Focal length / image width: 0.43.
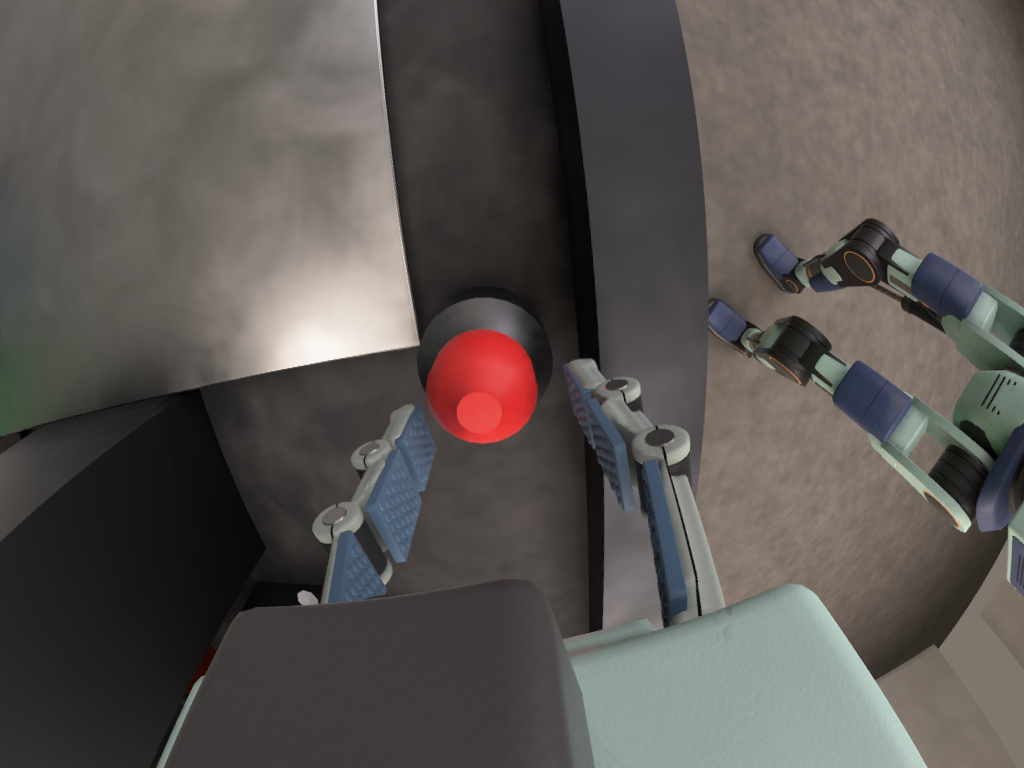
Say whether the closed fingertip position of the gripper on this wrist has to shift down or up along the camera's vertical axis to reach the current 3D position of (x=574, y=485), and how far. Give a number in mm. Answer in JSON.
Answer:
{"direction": "down", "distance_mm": 47}

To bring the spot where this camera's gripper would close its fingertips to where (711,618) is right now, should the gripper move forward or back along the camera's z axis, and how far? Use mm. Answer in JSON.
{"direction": "back", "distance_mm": 129}

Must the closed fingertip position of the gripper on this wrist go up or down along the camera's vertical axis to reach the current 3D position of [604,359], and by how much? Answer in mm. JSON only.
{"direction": "up", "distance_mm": 28}

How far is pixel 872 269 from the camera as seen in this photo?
0.586 m

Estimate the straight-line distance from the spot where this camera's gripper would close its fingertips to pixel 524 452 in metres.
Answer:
0.096

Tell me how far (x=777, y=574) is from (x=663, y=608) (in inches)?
78.43

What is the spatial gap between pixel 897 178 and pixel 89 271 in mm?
1853

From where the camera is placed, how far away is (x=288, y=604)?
11.20 inches

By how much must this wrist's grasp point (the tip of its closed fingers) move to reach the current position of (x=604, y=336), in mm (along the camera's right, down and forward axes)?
(43, -37, 5)

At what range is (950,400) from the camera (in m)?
1.255

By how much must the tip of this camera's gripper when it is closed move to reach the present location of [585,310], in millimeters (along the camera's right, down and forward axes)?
(40, -52, 30)

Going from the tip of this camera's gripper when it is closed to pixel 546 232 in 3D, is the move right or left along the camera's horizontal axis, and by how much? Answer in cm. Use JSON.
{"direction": "right", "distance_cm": 2.3}

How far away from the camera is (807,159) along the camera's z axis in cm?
95.0

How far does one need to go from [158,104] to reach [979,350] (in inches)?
38.75

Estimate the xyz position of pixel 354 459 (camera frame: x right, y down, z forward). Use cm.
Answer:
(-5.7, 2.7, 14.9)

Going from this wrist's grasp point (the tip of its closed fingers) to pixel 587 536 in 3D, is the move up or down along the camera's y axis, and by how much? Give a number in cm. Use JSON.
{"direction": "down", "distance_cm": 8.9}

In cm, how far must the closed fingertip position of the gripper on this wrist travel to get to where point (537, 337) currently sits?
4.8

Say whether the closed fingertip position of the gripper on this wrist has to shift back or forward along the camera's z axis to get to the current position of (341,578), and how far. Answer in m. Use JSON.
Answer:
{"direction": "back", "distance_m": 0.080}

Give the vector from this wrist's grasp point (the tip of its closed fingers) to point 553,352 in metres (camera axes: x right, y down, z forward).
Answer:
(0.028, -0.035, 0.070)

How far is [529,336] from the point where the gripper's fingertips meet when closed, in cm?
4.6
